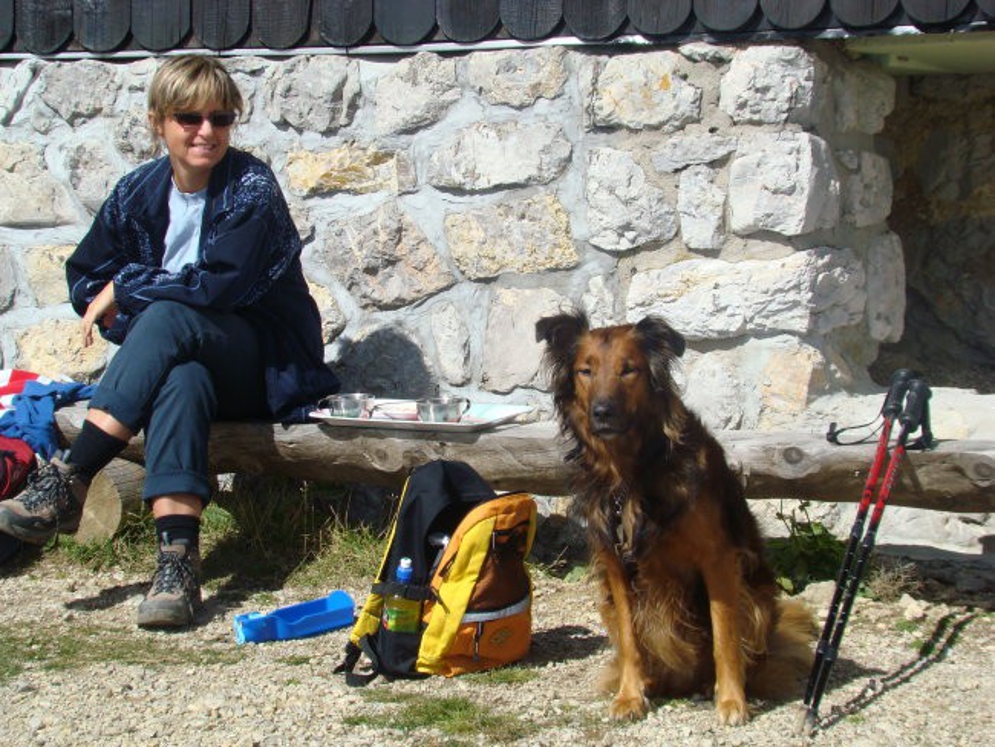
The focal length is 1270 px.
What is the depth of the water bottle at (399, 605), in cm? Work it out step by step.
Opposite edges: (408, 557), (398, 632)
Physical size: about 23.5 cm
Apparent size = sqrt((408 - 398)^2 + (632 - 557)^2) = 76 px
Depth = focal length * physical size / apparent size = 1270 * 23.5 / 76 = 392.7 cm
